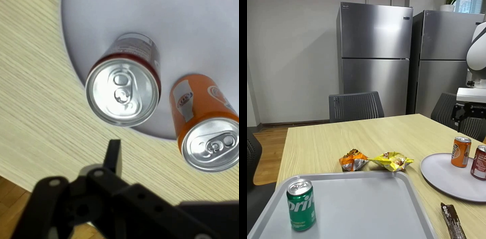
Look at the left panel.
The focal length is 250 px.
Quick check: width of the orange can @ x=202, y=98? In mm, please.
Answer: 55 millimeters
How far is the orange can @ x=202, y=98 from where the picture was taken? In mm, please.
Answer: 217 millimeters
